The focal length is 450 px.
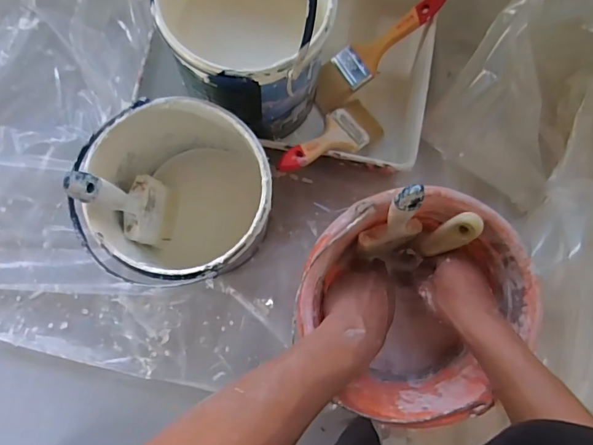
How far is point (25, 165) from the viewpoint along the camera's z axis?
0.619 m

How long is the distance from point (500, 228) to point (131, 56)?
54.0cm

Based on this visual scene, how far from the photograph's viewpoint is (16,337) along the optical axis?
1.937 feet

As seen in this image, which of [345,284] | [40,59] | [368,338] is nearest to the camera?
[368,338]

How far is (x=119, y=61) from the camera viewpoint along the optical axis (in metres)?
0.641

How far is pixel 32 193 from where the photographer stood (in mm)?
612

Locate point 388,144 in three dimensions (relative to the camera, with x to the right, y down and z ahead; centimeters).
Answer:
(13.1, -11.2, 64.7)

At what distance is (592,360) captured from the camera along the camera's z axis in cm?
46.8

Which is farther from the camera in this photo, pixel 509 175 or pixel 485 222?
pixel 509 175

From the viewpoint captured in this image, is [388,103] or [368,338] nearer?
[368,338]

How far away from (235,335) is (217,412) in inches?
11.62

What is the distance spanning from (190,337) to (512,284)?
397 mm

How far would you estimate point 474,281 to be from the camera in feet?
1.594

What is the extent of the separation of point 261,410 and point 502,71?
51.4cm

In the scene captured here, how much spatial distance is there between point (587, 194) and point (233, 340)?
0.458 m

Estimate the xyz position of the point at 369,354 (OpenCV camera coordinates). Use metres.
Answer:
(0.073, 0.133, 0.455)

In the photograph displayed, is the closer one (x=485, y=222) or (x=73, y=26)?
(x=485, y=222)

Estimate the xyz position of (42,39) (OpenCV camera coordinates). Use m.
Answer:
(-0.364, -0.262, 0.648)

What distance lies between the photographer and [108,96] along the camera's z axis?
2.061 ft

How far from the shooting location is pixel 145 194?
52.1 cm

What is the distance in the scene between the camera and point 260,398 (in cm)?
33.0

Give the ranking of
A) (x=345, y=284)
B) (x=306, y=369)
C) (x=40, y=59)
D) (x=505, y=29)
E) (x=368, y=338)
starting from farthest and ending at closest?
1. (x=40, y=59)
2. (x=505, y=29)
3. (x=345, y=284)
4. (x=368, y=338)
5. (x=306, y=369)

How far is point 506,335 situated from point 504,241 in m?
0.103
